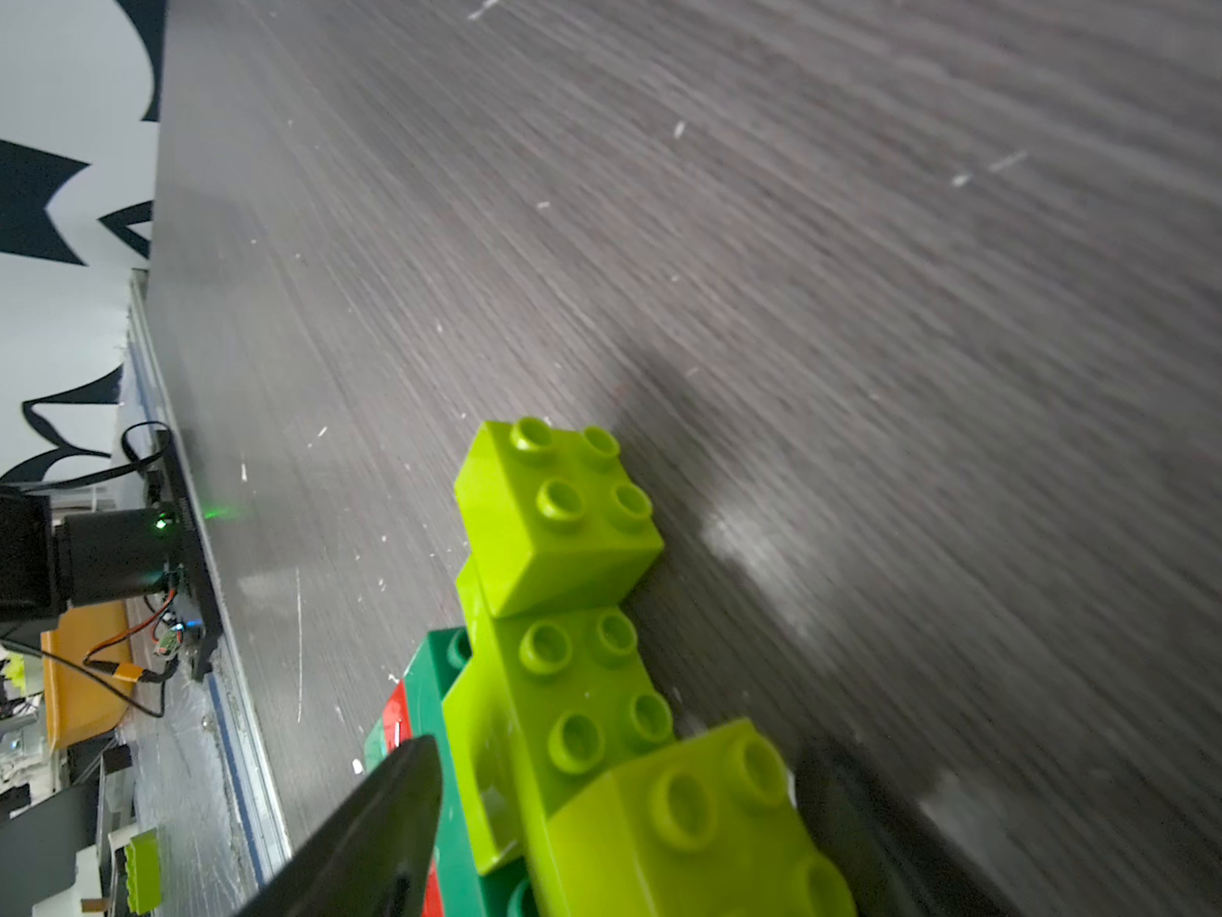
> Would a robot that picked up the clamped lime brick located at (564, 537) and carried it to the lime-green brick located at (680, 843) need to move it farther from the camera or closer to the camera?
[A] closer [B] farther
A
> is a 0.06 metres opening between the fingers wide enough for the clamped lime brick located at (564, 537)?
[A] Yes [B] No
A
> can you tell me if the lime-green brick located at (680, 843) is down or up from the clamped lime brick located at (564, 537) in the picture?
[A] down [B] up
A
